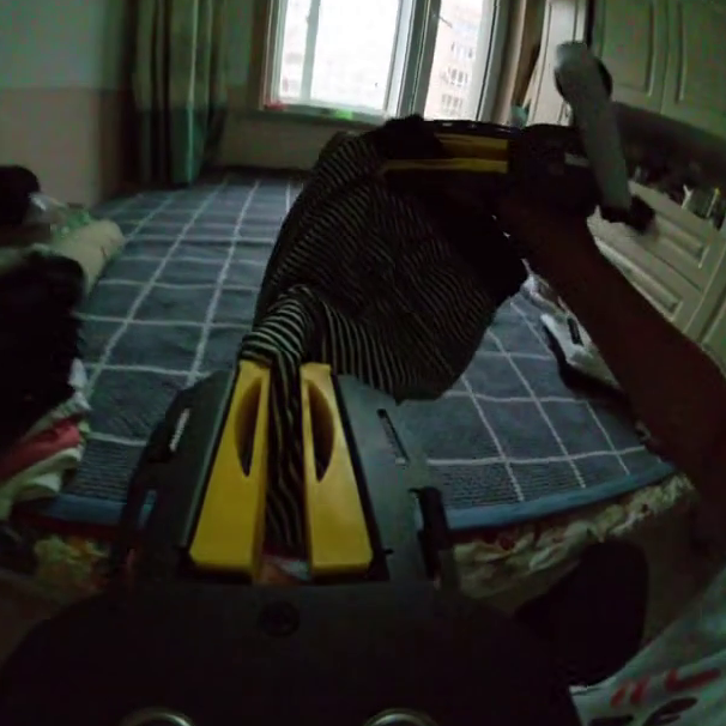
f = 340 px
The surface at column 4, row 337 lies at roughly 12.0 inches from the camera.
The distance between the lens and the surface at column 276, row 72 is 82.0 inches.
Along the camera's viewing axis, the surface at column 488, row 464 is 29.2 inches out.
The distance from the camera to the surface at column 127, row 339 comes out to 28.3 inches.
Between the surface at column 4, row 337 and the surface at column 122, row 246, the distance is 38.8 inches.
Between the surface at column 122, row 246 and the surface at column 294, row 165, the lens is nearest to the surface at column 122, row 246.
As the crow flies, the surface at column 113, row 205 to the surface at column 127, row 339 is 51.8 inches.
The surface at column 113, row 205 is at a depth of 55.4 inches.
